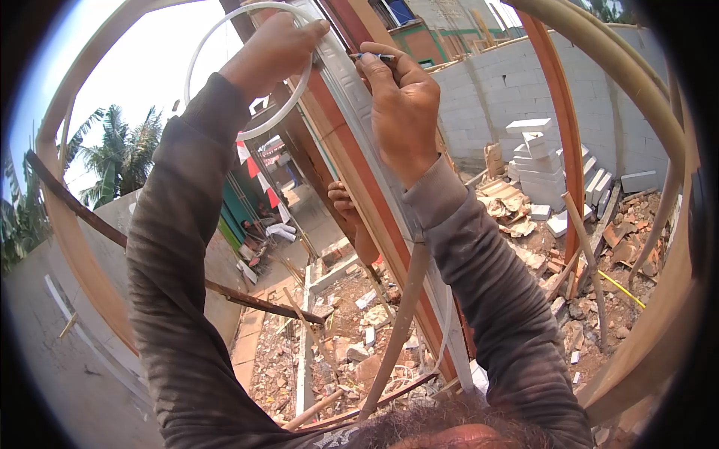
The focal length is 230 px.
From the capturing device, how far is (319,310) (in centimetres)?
257.7

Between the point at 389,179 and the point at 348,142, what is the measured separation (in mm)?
118

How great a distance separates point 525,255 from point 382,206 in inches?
88.34

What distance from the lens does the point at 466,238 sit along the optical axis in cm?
21.7

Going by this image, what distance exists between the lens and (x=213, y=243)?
4.132 m

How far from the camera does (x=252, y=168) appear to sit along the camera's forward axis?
3.738 m

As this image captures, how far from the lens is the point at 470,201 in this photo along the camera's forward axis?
21.0cm

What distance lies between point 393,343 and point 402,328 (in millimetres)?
40

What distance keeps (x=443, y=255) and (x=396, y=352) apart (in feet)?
0.878

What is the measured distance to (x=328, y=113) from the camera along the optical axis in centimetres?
34.2

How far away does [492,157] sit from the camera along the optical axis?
9.382ft

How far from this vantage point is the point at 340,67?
0.240 metres

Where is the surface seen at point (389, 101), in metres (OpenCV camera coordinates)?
(0.032, -0.114, 0.189)

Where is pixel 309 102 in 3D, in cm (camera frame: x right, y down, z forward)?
(-7.6, -20.5, 34.0)

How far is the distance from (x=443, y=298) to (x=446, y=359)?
0.795ft

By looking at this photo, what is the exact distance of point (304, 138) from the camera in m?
0.674

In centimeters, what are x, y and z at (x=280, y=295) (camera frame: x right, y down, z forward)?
(-140.3, 131.0, 404.7)

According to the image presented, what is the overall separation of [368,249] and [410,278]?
13.29 inches
